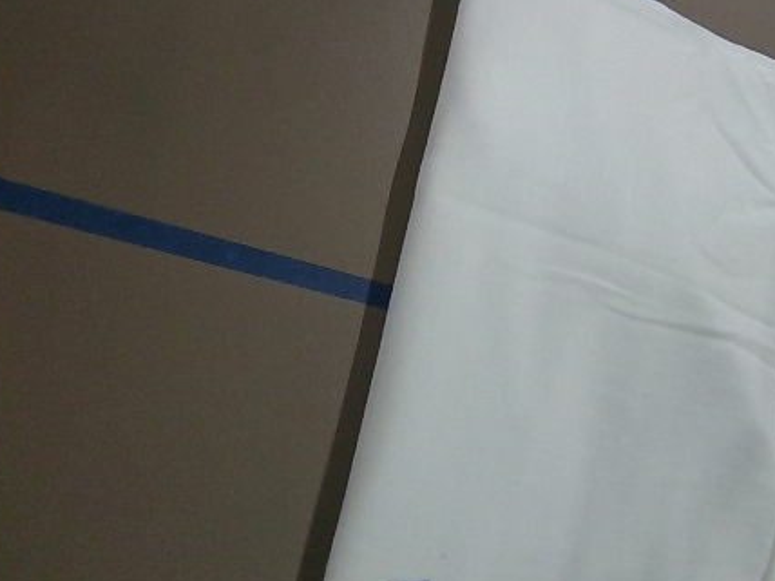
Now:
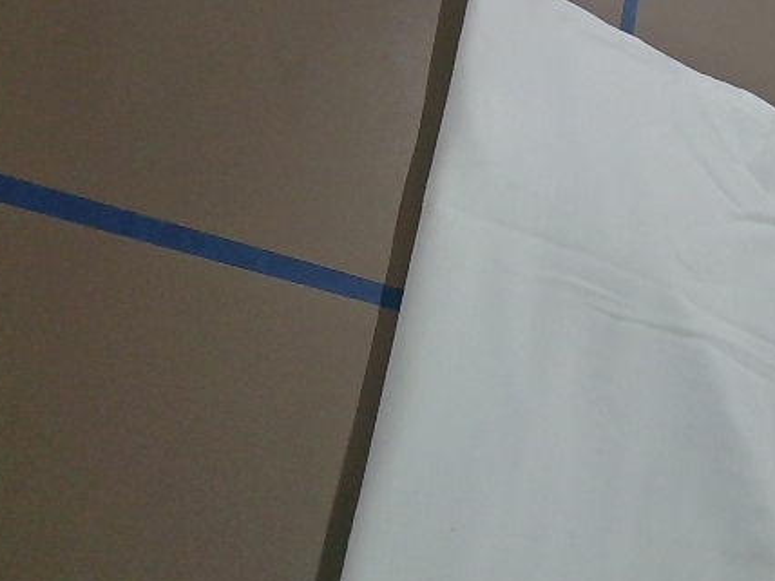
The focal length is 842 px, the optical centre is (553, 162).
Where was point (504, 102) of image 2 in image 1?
[509, 76]
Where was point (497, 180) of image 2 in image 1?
[500, 163]
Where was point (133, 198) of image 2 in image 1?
[81, 186]
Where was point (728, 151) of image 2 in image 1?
[760, 130]
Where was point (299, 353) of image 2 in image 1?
[273, 360]
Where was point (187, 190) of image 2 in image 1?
[145, 177]
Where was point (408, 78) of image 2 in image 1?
[400, 49]
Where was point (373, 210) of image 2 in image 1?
[359, 198]
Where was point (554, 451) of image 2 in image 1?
[560, 464]
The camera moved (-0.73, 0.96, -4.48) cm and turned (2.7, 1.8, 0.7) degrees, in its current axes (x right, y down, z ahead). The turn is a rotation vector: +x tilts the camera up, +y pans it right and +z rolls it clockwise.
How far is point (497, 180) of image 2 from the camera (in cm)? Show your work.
Match in image 1: (500, 163)
Lens distortion: small
Without the rotation = (500, 163) rotated by (-2.7, -1.8, -0.7) degrees = (474, 204)
Disparity in y = 204 - 180 = 24 px
Pixels from centre = 204 - 162 = 42 px
Depth = (focal length * move down - pixels from centre * move ahead) / disparity = (842 * 0.96 - 42 * (-4.48)) / 24 = (808.32 - (-188.16)) / 24 = 996.48 / 24 = 41.5 cm
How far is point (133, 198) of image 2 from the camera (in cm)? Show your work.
Match in image 1: (81, 186)
Lens distortion: small
Without the rotation = (81, 186) rotated by (-2.7, -1.8, -0.7) degrees = (45, 233)
Disparity in x = 45 - 133 = -88 px
Pixels from centre = 45 - 553 = -508 px
Depth = (focal length * move right - pixels from centre * move ahead) / disparity = (842 * (-0.73) - (-508) * (-4.48)) / (-88) = (-614.66 - 2275.84) / (-88) = -2890.5 / (-88) = 32.8 cm
